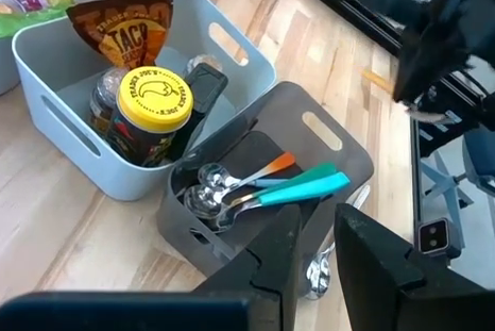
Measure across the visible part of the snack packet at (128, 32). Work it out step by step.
Real span ≈ 6.6 cm
Opposite edges: (84, 39), (169, 26)
Span in the image = sqrt((169 - 84)^2 + (39 - 26)^2) = 86 px
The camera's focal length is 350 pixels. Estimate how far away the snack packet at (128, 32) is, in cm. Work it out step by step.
Distance from the camera = focal length * real span / span in the image = 350 * 6.6 / 86 = 26.9 cm
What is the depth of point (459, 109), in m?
0.782
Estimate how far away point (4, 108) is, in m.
0.275
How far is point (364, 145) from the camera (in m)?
0.517
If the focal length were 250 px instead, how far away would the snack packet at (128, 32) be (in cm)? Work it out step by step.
Distance from the camera = focal length * real span / span in the image = 250 * 6.6 / 86 = 19.2 cm
